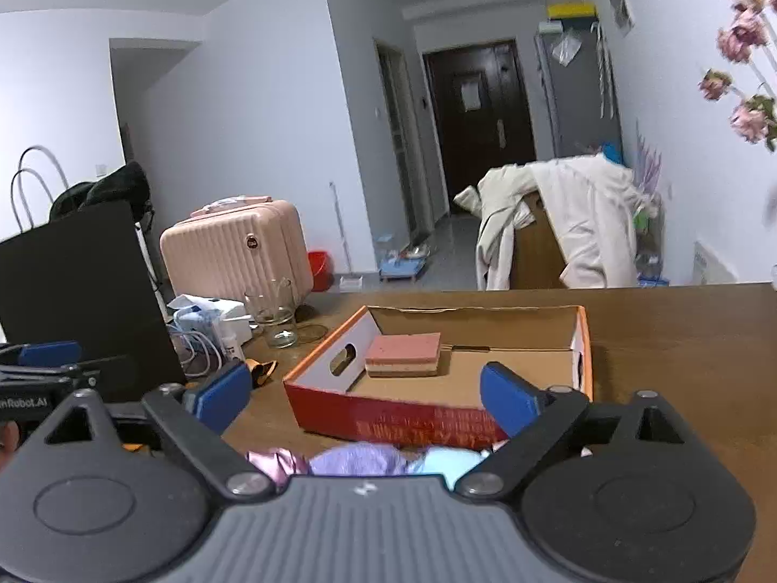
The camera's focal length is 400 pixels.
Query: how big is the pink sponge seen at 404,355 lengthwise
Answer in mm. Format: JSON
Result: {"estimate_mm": 105}
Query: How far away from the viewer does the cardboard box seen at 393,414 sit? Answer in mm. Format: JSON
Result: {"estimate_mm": 384}
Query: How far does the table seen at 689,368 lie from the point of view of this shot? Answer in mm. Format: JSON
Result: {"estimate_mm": 387}
